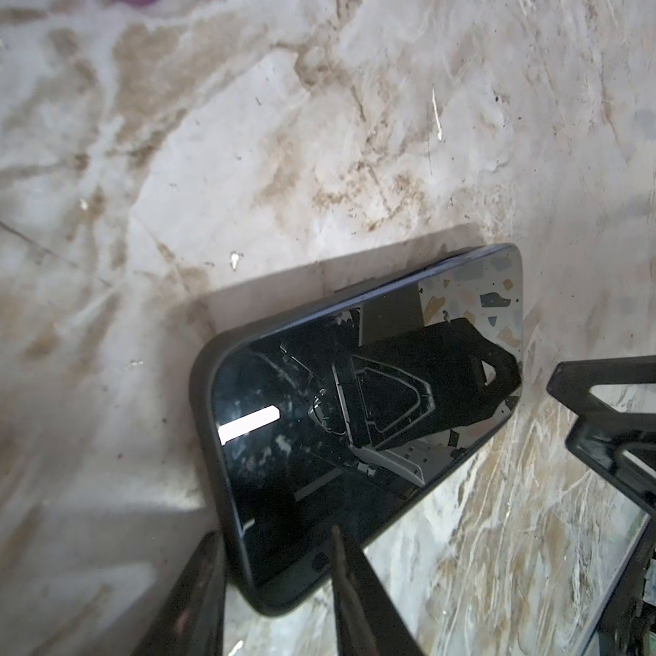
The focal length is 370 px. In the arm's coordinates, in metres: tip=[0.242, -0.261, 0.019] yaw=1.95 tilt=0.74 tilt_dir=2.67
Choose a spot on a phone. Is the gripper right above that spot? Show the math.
Phone: pixel (357, 392)
Spot straight below the gripper: (272, 556)
Gap right in the image ≈ 0.028 m
Gap up in the image ≈ 0.037 m
Image right, in the arm's axes = (cos(yaw), sin(yaw)) = (cos(1.95), sin(1.95)) = (-0.370, 0.929)
Image up, in the arm's axes = (-sin(yaw), cos(yaw)) = (-0.929, -0.370)
Move = gap right × image right + gap up × image up = 0.028 × (-0.370, 0.929) + 0.037 × (-0.929, -0.370) = (-0.045, 0.012) m
Target = tip + move = (0.242, -0.261) + (-0.045, 0.012) = (0.197, -0.249) m
Distance to move = √((-0.045)² + 0.012²) = 0.047 m
Lined up (within 0.02 m)? 0.047 ≥ 0.02, so no
